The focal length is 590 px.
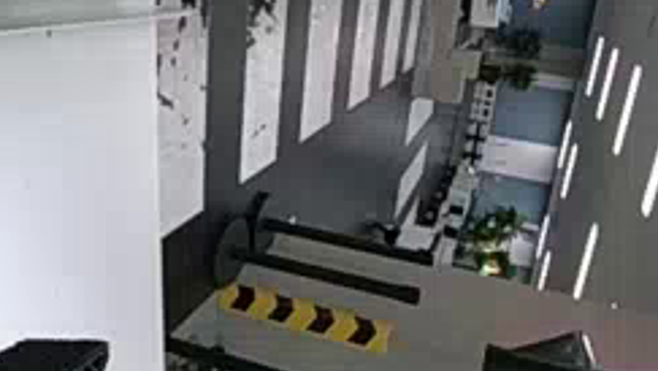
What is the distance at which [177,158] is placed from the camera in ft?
6.969

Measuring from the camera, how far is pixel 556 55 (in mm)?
14210

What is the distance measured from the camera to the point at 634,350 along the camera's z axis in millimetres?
2587

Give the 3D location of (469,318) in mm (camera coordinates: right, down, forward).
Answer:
(646, 609, 2710)

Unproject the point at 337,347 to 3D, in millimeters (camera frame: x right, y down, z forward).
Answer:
(36, 723, 2641)

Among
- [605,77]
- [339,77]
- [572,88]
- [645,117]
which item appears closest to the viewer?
[339,77]

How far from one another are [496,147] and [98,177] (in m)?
15.639

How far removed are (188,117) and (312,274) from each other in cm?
85.5

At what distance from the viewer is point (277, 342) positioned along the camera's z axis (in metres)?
2.733

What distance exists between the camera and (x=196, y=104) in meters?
2.167

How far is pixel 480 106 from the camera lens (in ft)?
48.952

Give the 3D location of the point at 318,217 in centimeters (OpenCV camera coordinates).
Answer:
(-7.4, 22.1, 404.7)

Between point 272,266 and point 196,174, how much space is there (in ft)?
1.847

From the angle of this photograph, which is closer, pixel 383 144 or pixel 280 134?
pixel 280 134

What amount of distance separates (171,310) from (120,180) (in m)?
1.871

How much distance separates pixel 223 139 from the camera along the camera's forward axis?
95.99 inches

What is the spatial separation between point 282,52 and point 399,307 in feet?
4.364

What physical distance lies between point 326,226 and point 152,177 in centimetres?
368.9

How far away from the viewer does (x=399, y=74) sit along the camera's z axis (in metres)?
5.649

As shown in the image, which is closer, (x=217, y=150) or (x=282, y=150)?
(x=217, y=150)

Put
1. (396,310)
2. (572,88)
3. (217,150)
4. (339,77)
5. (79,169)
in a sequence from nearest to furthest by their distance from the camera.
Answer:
(79,169) < (217,150) < (396,310) < (339,77) < (572,88)

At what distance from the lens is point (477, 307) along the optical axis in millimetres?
2800

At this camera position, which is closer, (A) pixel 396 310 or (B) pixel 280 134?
(A) pixel 396 310
